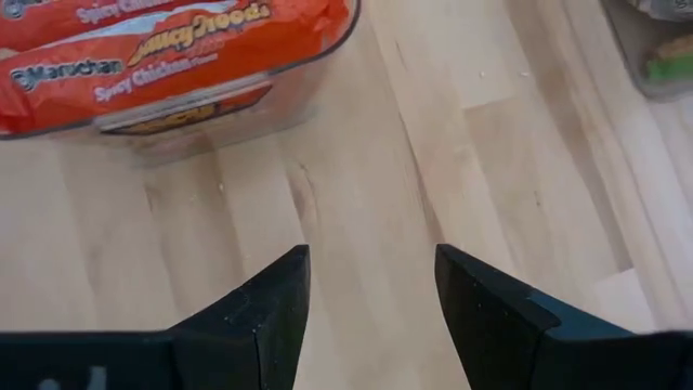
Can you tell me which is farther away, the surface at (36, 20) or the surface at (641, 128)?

surface at (641, 128)

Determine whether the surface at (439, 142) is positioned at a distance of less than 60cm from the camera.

yes

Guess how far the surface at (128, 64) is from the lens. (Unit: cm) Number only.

13

